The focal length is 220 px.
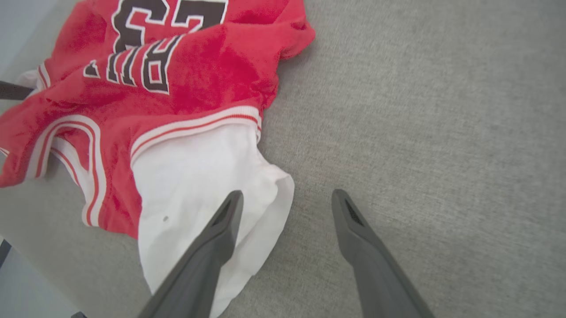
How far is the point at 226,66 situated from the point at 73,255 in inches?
8.81

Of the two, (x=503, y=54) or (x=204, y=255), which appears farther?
(x=503, y=54)

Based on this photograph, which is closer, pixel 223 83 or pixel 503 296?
pixel 503 296

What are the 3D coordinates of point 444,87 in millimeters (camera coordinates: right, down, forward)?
(109, -48, 146)

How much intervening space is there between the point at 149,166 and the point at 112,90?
0.116 metres

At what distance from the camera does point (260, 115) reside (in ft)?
0.531

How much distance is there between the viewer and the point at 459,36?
157 millimetres

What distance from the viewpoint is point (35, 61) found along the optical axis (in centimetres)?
29.6

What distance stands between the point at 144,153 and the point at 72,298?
6.79 inches

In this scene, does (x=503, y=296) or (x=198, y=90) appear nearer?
(x=503, y=296)

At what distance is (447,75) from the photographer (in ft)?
0.487

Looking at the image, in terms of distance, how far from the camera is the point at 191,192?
12.5 centimetres

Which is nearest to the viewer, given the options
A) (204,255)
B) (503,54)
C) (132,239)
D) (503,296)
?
(204,255)

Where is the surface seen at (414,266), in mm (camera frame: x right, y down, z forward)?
(76, 62, 124)

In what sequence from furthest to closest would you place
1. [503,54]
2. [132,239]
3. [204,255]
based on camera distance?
[132,239] > [503,54] > [204,255]

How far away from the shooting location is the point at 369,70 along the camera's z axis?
0.530ft

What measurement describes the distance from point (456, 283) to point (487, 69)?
0.139 metres

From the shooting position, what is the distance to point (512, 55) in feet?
0.473

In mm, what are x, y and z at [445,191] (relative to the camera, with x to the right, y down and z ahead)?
(97, 20, 129)

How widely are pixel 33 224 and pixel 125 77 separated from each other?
0.665 feet

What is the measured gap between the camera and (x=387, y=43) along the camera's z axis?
0.166m

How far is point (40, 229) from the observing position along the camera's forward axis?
0.725ft

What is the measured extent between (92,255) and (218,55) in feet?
0.672
